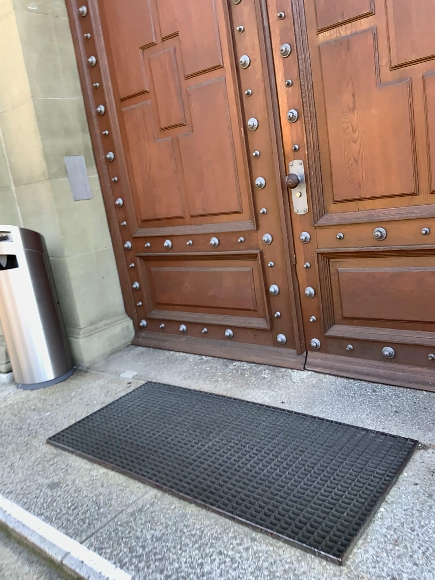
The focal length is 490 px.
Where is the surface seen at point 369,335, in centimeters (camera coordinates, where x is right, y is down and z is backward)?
(77, 26, -244)

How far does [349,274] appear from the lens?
2436 mm

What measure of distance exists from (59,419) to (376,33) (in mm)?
2412

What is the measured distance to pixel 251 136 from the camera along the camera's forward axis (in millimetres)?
2576

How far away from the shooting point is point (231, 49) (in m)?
2.52

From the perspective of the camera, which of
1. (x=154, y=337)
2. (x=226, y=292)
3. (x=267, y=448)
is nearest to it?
(x=267, y=448)

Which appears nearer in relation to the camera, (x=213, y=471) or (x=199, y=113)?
(x=213, y=471)

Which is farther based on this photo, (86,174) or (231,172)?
(86,174)

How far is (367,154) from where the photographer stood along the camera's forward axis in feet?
7.27

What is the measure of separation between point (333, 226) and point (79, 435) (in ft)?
5.26

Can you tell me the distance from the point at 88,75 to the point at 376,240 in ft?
7.14

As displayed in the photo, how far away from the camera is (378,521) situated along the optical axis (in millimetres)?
1515

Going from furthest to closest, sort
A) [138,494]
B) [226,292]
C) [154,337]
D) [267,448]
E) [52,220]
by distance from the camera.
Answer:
[154,337]
[52,220]
[226,292]
[267,448]
[138,494]

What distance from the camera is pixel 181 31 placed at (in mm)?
2686

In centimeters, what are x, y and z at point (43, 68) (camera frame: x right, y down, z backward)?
(-110, -137, -307)

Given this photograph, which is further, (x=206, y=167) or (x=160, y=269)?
(x=160, y=269)

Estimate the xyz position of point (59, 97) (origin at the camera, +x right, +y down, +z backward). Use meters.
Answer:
(-1.03, -1.22, -3.18)

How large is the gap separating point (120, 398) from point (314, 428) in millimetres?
1139

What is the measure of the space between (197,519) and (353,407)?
2.95ft

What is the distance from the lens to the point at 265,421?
220 cm

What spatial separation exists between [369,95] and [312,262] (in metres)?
0.84

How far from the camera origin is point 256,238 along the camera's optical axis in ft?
8.97

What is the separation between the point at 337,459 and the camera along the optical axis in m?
1.84
